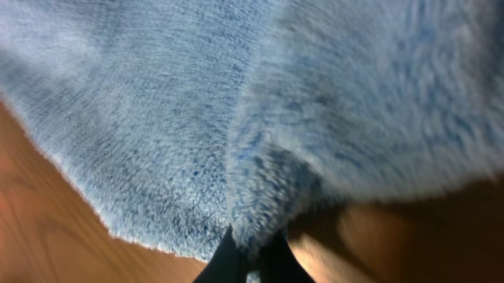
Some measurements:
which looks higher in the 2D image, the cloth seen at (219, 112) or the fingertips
the cloth seen at (219, 112)

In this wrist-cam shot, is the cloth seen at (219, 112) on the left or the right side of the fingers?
left

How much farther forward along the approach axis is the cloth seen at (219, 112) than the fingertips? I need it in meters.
0.041m

